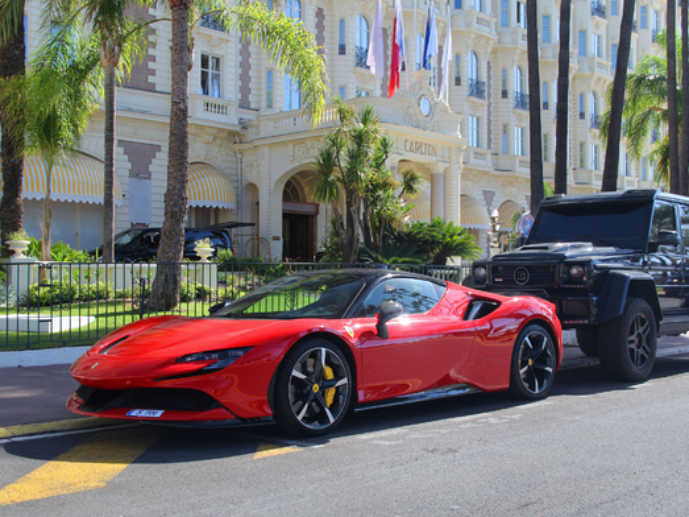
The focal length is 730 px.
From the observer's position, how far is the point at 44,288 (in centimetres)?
1218

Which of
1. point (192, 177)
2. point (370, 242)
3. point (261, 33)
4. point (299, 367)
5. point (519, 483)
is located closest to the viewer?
point (519, 483)

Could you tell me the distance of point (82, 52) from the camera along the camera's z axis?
17.3 metres

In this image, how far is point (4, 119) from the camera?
50.6 ft

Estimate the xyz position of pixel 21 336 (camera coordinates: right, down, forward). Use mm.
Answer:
(-4483, 1091, 10263)

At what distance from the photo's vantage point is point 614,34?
4762cm

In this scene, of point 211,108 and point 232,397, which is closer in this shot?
point 232,397

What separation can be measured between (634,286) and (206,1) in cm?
1352

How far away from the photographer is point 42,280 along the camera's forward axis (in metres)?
11.9

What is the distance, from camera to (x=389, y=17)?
112 ft

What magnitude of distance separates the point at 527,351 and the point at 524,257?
1.79 meters

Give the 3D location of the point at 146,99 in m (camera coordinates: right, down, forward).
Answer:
(-6.97, -5.60, 26.01)

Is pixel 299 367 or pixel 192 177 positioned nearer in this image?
pixel 299 367

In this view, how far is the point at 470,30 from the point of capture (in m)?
37.2

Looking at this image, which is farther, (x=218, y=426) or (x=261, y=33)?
(x=261, y=33)

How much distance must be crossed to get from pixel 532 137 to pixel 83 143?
50.2 feet

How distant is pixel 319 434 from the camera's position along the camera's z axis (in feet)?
18.1

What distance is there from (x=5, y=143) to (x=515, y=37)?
102 ft

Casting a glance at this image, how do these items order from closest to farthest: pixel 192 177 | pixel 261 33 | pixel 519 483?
pixel 519 483
pixel 261 33
pixel 192 177

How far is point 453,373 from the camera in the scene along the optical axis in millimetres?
6435

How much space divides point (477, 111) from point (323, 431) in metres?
35.4

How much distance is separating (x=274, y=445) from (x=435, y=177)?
2251cm

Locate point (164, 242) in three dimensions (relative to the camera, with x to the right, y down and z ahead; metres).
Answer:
(-3.44, -0.31, 14.02)
